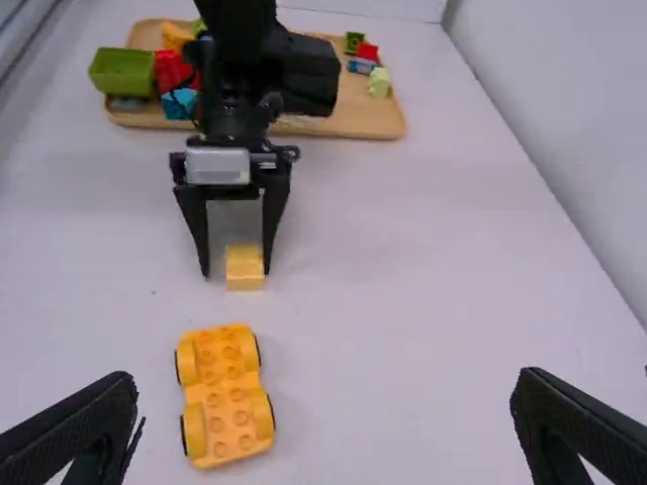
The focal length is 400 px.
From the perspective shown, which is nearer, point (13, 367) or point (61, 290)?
point (13, 367)

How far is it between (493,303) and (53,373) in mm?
376

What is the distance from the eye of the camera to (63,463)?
2.76 inches

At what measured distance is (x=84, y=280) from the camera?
0.332 metres

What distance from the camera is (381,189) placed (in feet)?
1.514

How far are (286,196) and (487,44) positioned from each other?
1.870ft

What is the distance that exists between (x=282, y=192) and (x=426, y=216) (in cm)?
18.9

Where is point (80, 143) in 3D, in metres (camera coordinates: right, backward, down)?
(-0.268, -0.431, -0.113)

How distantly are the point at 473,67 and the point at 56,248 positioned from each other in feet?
2.364

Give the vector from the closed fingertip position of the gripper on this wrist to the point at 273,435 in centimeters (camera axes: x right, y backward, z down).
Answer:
(-3.5, -16.7, 9.1)

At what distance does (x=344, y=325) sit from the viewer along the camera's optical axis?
13.53 inches

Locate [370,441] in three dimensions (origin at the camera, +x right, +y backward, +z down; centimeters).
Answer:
(3.3, -28.9, 14.2)

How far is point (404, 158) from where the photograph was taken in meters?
0.506

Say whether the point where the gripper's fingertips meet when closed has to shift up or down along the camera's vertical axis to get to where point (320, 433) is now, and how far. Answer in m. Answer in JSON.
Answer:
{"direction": "down", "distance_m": 0.101}

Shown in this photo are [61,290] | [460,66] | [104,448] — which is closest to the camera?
[104,448]

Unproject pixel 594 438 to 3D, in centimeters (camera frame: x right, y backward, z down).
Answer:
(4.6, -6.7, 3.3)

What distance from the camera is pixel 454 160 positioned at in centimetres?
52.0

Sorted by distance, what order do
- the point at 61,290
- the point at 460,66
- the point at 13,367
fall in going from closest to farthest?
the point at 13,367, the point at 61,290, the point at 460,66

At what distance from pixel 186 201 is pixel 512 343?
1.018 feet

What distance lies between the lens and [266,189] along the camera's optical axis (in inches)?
12.82

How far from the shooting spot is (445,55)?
719 mm

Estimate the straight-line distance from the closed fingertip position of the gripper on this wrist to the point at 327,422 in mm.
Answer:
219

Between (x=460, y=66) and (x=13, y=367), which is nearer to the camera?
(x=13, y=367)

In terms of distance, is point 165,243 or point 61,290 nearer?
point 61,290

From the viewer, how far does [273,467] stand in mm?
269

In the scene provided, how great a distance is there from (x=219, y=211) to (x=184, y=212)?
0.273ft

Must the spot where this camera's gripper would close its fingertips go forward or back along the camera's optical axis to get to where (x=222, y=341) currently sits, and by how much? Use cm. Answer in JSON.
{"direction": "forward", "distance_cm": 20.3}
